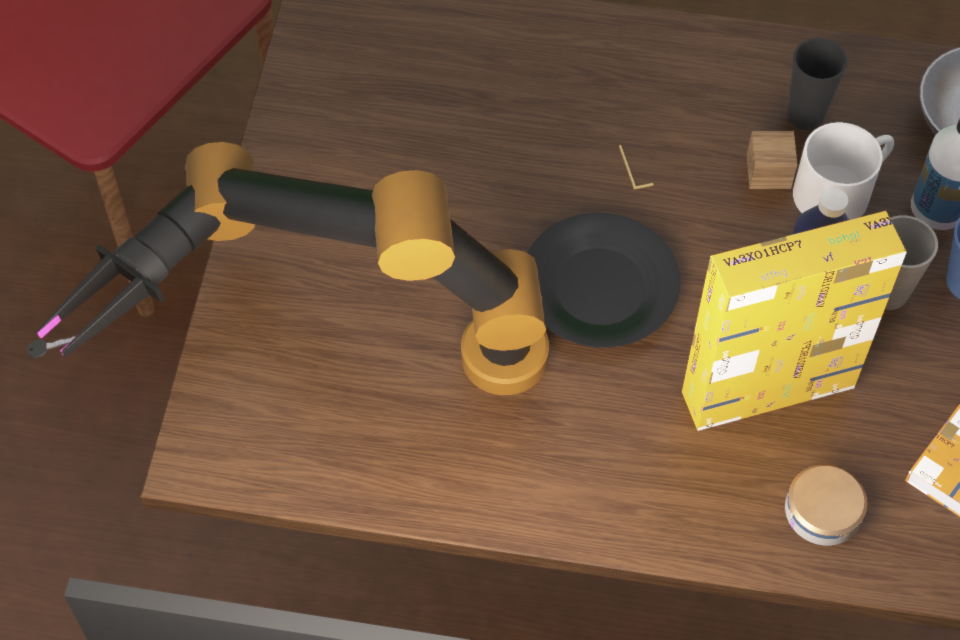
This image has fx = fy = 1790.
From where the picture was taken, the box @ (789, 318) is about 1.85 m away.
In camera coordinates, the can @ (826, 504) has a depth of 1.93 m.
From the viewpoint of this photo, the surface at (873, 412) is 2.03 m away.
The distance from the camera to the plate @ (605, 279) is 2.11 m.
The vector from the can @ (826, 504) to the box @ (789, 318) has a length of 0.23 m.
